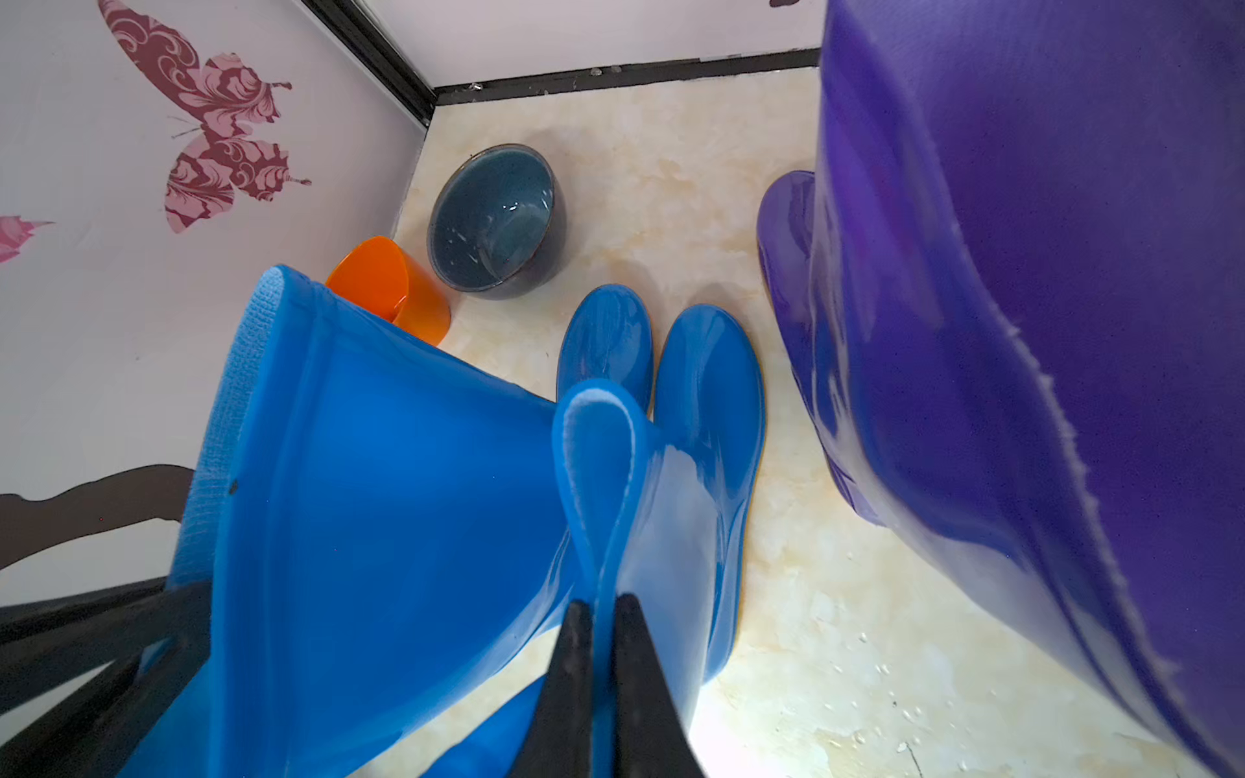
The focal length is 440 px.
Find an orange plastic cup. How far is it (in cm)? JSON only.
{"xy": [378, 277], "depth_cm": 47.6}
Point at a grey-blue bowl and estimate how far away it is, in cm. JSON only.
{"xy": [499, 212], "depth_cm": 45.6}
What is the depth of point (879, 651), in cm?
28.0
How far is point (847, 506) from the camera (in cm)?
30.4
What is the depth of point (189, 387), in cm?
44.8
